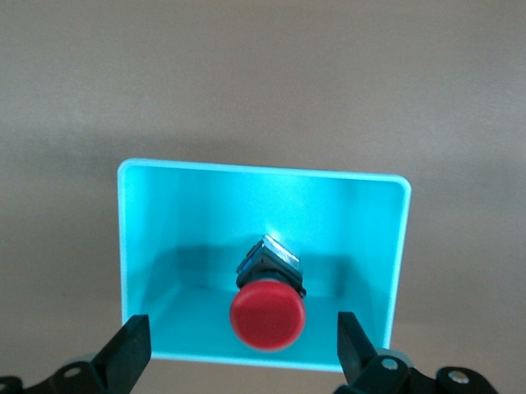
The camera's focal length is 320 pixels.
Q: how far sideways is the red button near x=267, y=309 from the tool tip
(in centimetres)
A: 1.1 centimetres to the right
